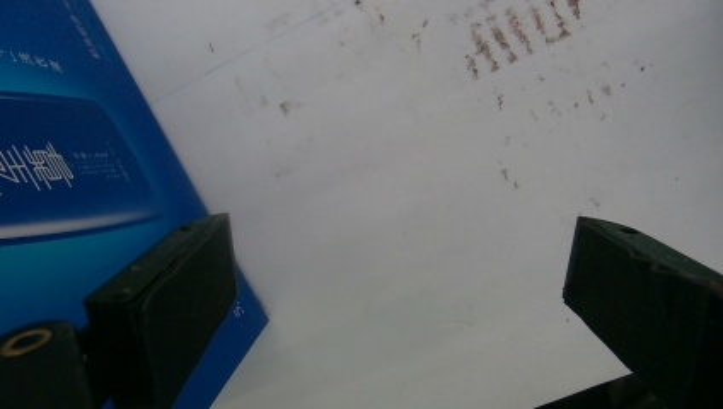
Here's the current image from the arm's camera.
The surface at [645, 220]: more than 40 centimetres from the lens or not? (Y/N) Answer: N
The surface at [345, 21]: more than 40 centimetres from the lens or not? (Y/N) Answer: N
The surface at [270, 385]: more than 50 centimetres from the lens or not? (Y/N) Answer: N
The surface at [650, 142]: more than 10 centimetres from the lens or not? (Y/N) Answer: Y
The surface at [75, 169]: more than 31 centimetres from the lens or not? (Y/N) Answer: N
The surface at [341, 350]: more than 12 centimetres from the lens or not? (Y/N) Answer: Y
